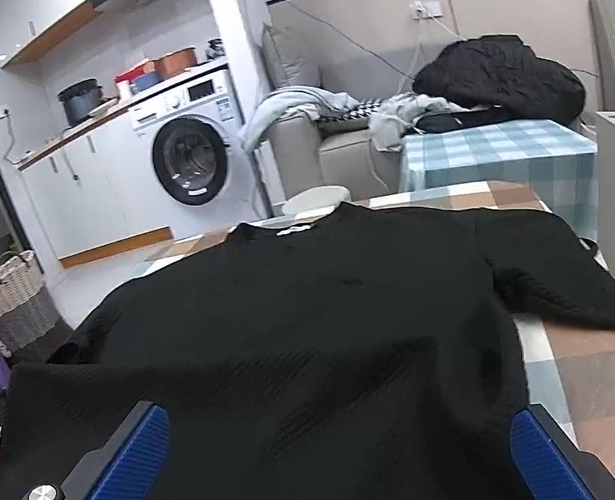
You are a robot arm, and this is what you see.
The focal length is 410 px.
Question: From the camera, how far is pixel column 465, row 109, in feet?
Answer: approx. 6 ft

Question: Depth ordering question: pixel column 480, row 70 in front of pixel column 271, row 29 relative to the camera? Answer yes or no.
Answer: yes

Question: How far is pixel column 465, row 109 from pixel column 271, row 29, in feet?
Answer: approx. 4 ft

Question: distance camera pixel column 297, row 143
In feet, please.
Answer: approx. 7 ft

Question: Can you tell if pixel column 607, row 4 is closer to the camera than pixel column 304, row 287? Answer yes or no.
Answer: no

